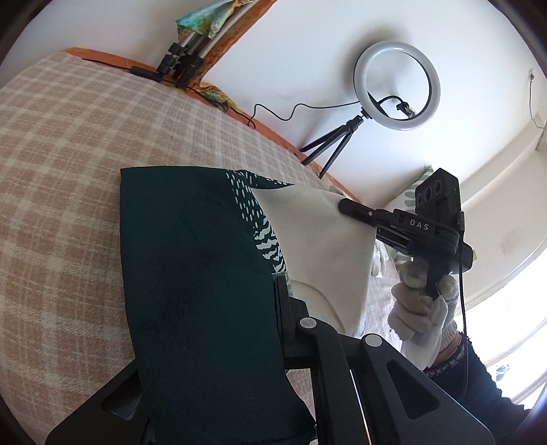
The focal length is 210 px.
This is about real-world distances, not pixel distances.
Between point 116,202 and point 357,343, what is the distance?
0.591 ft

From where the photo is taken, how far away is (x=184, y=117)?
256mm

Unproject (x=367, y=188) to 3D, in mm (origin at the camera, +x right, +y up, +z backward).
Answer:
(403, 161, -792)

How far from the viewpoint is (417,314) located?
17.1 centimetres

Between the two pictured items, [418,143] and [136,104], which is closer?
[136,104]

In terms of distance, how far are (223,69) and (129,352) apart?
1.526ft

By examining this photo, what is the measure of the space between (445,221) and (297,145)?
464 millimetres

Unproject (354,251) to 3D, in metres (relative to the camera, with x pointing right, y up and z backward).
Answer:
(0.084, -0.023, -0.196)

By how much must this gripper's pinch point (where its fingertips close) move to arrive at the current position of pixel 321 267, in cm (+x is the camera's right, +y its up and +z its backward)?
(5.1, -0.5, -6.9)

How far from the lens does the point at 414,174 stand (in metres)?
0.765

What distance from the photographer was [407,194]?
2.561 ft

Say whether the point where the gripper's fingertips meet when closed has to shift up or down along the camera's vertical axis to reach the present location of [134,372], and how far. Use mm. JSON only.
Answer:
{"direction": "down", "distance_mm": 17}

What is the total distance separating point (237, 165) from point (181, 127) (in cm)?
9.7

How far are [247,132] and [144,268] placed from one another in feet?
1.097

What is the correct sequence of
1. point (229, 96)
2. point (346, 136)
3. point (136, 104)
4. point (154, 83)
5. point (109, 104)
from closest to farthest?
point (109, 104) < point (136, 104) < point (154, 83) < point (229, 96) < point (346, 136)

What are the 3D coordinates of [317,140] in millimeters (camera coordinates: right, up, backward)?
(128, 229, -517)

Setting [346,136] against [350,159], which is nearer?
[346,136]

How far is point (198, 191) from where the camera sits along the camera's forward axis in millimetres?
172

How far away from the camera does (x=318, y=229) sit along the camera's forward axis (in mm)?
206

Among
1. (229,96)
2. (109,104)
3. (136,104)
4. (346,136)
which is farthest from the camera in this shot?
(346,136)

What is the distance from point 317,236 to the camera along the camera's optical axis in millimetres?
204

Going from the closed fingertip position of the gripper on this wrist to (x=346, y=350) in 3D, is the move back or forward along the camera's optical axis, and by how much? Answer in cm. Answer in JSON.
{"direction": "back", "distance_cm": 6.5}

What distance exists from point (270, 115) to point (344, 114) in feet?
0.663

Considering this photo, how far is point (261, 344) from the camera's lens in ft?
0.241

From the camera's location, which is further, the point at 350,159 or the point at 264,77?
the point at 350,159

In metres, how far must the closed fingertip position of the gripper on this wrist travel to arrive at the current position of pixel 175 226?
0.078

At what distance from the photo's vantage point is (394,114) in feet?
1.548
